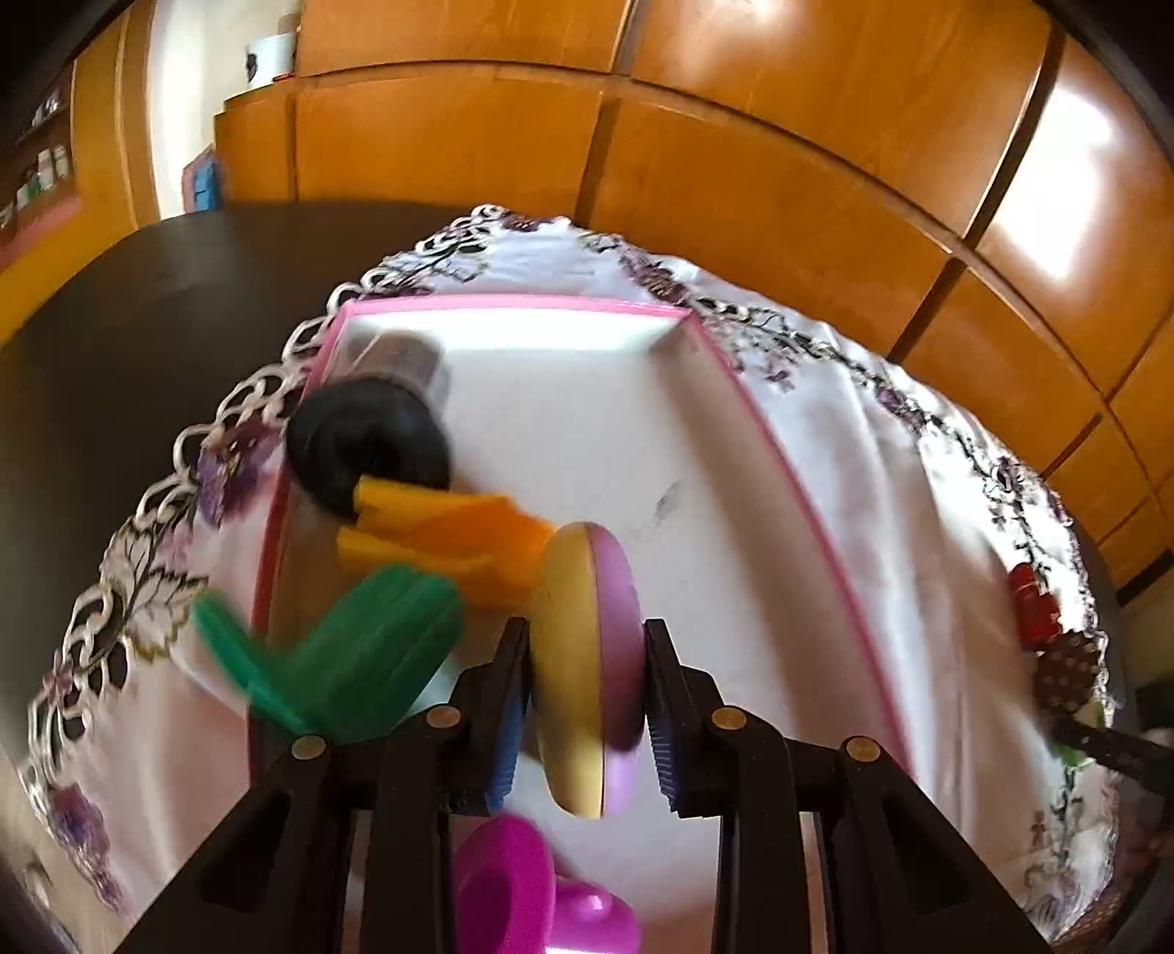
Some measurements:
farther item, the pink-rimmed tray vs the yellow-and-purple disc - The pink-rimmed tray.
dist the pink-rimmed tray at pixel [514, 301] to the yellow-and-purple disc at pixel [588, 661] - 0.19 meters.
